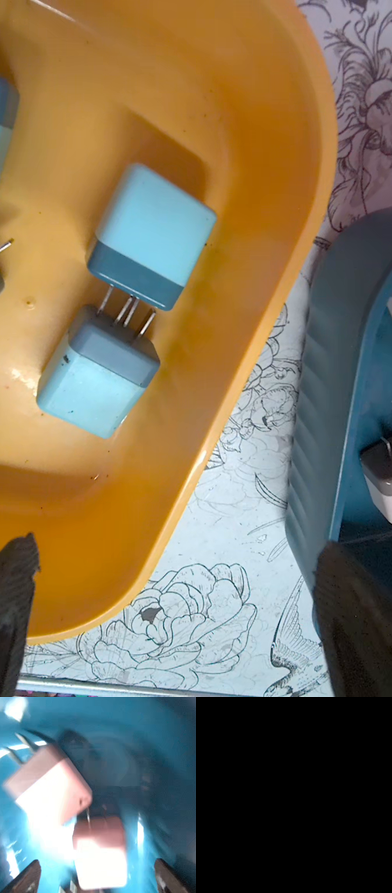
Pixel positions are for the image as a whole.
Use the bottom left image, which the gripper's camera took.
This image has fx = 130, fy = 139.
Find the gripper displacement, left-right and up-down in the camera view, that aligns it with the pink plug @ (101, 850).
right 2 millimeters, up 10 millimeters

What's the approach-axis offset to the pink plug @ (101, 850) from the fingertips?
6 millimeters

